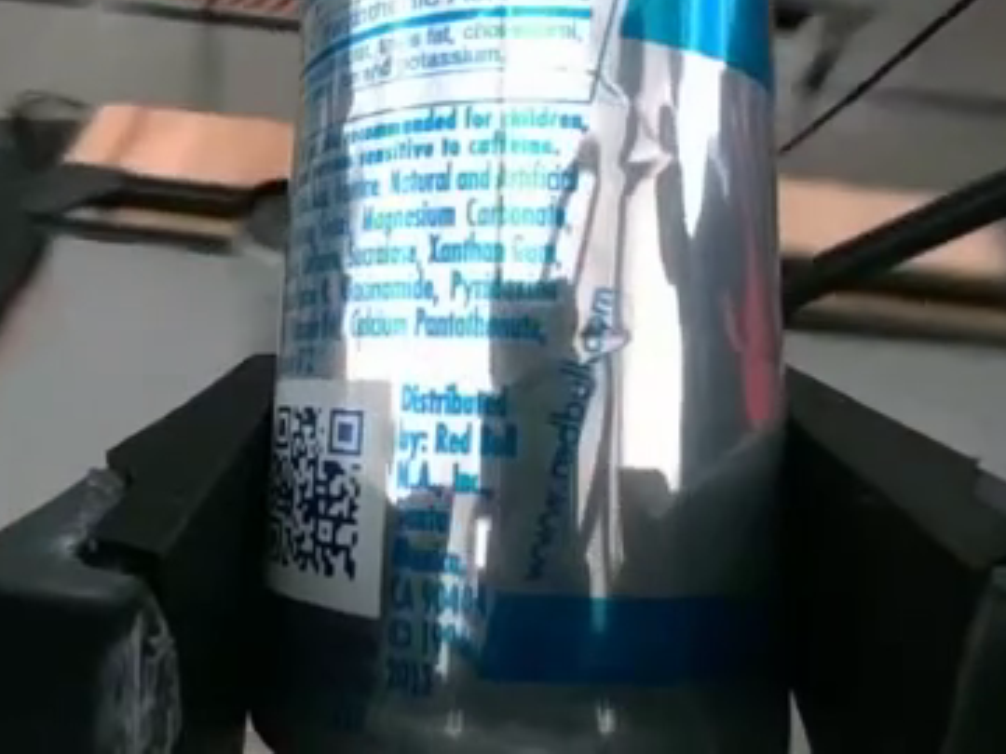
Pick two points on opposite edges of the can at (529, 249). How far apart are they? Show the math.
Actual size ≈ 4.7 cm
Endpoints: (289, 251), (775, 248)
Size in the image = √((775 - 289)² + (251 - 248)²) = 486 px
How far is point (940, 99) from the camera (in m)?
2.299
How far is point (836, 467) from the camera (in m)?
0.081
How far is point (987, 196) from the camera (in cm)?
52.7
